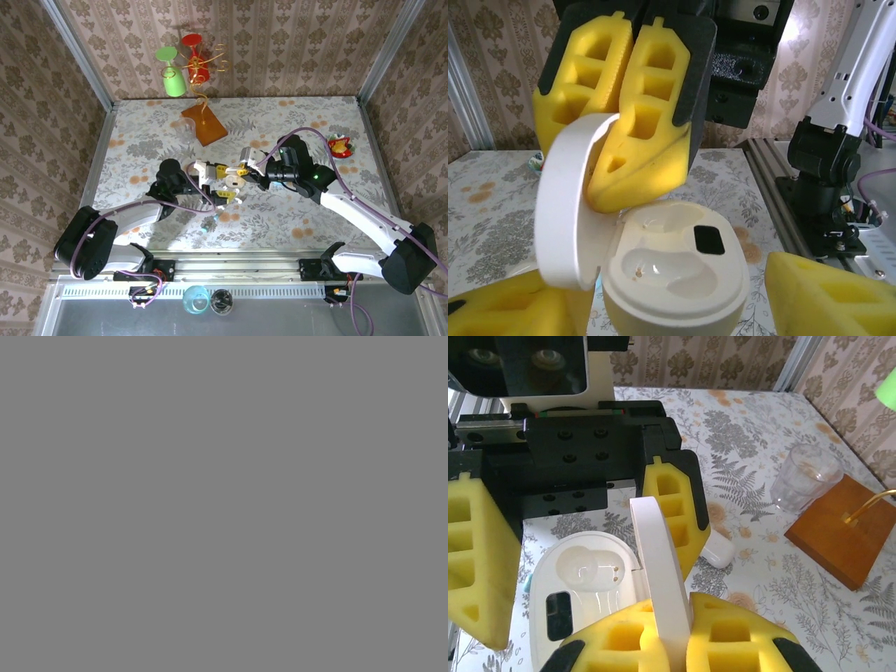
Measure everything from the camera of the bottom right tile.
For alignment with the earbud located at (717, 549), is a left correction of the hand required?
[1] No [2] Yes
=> 1
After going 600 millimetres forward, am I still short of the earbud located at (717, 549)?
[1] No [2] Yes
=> 1
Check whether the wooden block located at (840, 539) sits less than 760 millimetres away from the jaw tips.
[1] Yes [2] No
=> 1
